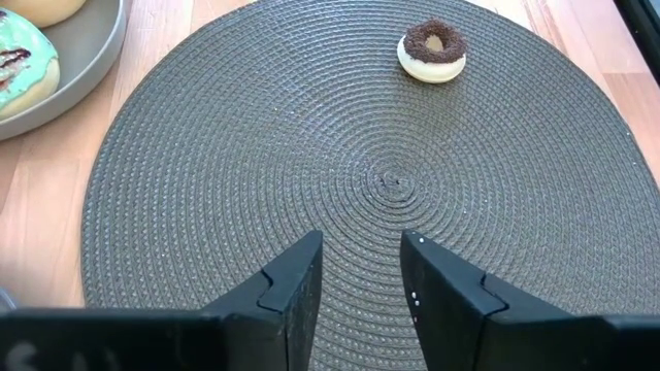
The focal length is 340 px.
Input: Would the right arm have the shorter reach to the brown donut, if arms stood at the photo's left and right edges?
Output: Yes.
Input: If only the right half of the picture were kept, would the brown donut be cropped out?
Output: No.
